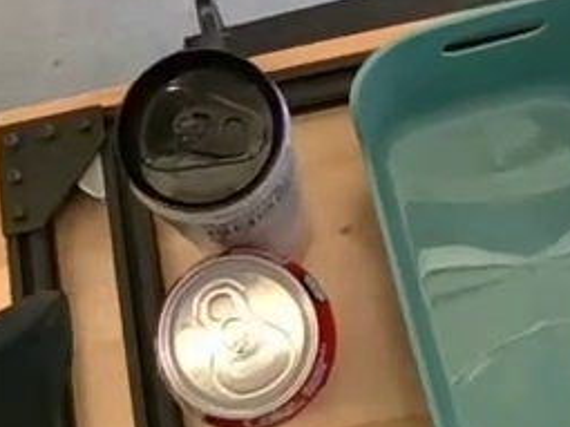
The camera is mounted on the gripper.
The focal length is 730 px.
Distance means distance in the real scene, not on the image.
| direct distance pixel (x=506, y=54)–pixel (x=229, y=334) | 19 cm |
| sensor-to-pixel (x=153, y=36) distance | 133 cm |
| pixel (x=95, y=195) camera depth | 37 cm |
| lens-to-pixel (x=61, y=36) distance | 135 cm |
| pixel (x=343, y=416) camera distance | 36 cm |
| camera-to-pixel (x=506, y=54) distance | 34 cm |
